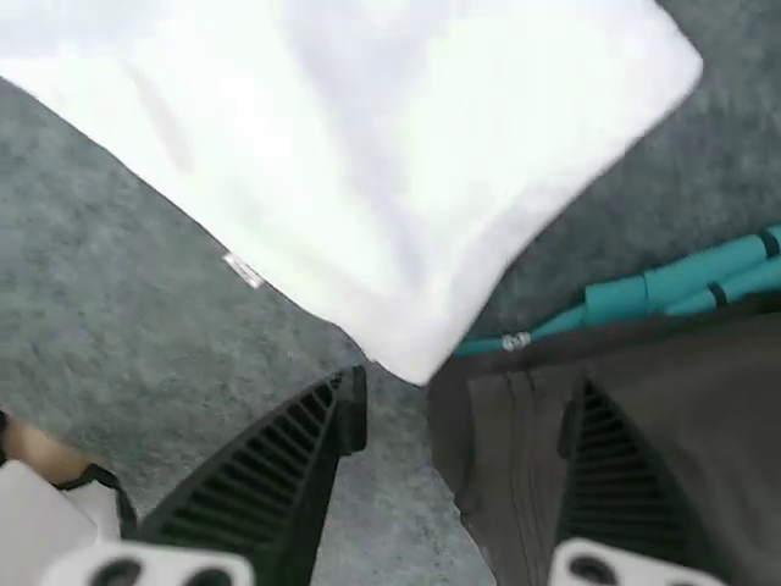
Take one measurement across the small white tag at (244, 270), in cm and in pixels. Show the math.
Physical size ≈ 1.6 cm
Edges: (227, 253), (260, 286)
Apparent size = √((260 - 227)² + (286 - 253)²) = 47 px
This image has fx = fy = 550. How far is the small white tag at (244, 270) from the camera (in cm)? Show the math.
Depth = focal length · physical size / apparent size = 550 · 1.6 / 47 = 18.7 cm
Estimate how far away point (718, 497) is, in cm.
20.3
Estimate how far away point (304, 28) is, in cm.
16.8
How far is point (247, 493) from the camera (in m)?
0.09
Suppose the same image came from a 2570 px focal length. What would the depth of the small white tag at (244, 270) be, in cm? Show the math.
Depth = focal length · physical size / apparent size = 2570 · 1.6 / 47 = 87.5 cm
